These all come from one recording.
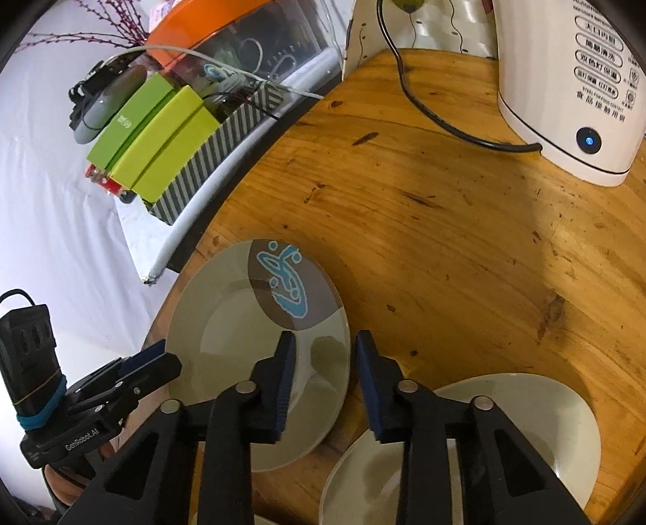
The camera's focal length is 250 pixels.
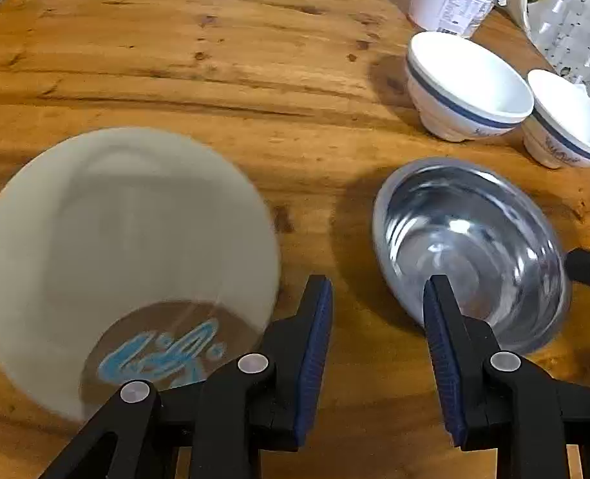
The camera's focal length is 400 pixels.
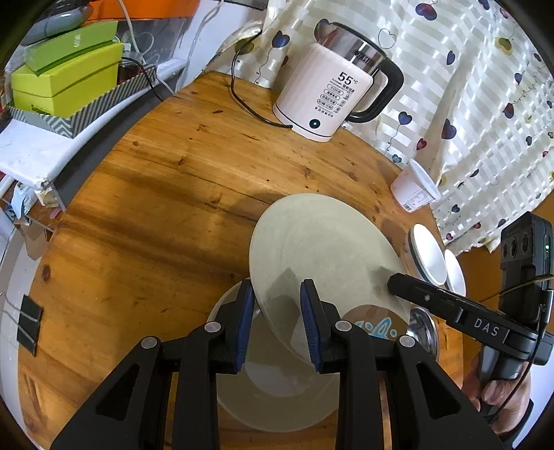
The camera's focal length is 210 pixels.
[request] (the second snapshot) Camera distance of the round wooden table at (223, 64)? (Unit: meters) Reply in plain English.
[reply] Maybe 0.298 metres.
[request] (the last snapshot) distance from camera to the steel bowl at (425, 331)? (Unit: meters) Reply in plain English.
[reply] I'd say 0.236 metres.
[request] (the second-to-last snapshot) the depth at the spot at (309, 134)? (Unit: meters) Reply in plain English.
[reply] 0.274 metres or so.
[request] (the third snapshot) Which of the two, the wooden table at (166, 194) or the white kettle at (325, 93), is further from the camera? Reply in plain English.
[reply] Farther: the white kettle
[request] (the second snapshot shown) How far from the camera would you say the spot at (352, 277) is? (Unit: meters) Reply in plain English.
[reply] The camera is 0.221 metres from the spot at (352, 277).
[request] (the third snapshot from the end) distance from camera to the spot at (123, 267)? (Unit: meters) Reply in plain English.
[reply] It's about 0.801 metres away.
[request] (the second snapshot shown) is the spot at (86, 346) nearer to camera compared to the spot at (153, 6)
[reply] yes
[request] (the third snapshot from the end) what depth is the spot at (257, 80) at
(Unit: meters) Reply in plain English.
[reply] Somewhere near 0.290 metres.
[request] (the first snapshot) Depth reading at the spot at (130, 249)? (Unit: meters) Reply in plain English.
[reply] Roughly 0.325 metres.
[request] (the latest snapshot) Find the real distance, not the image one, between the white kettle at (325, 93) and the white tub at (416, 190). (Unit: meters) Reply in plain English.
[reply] 0.279 metres or so.
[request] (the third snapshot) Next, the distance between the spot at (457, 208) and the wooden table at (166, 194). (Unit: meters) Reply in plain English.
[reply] Just about 1.139 metres.
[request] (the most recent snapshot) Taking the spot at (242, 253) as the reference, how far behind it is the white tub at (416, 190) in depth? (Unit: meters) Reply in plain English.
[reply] Looks like 0.178 metres.
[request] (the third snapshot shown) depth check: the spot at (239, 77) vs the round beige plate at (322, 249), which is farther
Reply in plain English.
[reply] The spot at (239, 77) is further away.
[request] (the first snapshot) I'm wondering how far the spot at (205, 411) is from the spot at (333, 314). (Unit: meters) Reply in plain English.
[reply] Somewhere around 0.075 metres.
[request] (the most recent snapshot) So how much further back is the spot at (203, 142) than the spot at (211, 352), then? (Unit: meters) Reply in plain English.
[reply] By about 0.195 metres.
